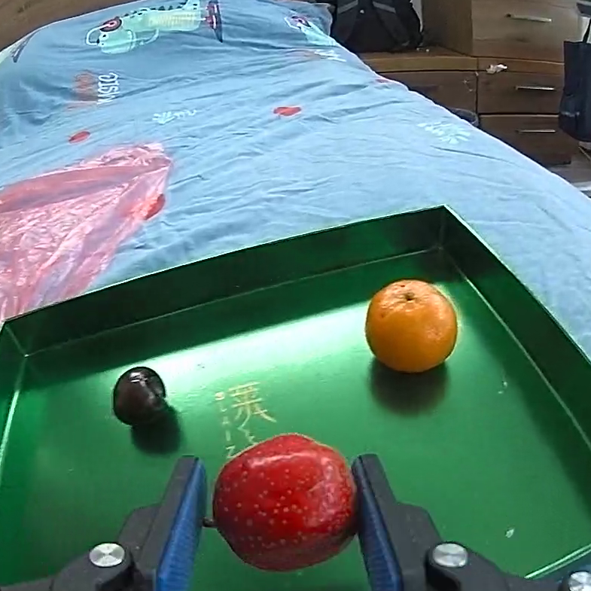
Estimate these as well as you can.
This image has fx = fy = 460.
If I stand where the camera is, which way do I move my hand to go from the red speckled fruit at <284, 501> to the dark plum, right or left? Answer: left
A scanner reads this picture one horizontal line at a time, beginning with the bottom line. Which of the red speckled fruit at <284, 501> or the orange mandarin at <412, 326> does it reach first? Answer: the red speckled fruit
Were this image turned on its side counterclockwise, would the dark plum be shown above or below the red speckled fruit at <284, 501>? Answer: below
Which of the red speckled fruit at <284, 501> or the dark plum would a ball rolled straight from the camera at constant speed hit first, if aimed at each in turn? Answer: the red speckled fruit
